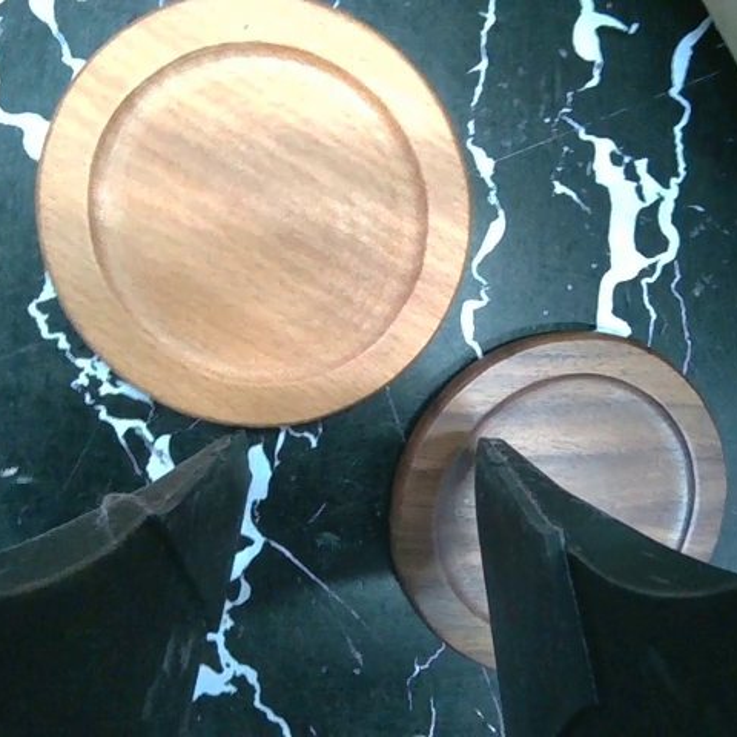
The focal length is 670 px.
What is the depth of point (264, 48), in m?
0.134
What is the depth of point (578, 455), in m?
0.164
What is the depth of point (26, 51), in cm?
13.1
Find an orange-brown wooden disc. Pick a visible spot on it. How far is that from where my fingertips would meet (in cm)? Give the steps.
Where the fingertips would meet: pixel (355, 454), depth ≈ 14.9 cm
Orange-brown wooden disc: pixel (257, 206), depth ≈ 13.9 cm
Ahead = object depth - fingertip depth = 13.9 - 14.9 = -1.0 cm
Right of the fingertips ≈ -2.0 cm
Down from the fingertips ≈ -5.3 cm
Straight-line distance = sqrt(ahead^2 + right^2 + down^2) = sqrt((-1.0)^2 + (-2.0)^2 + (-5.3)^2) = 5.8 cm
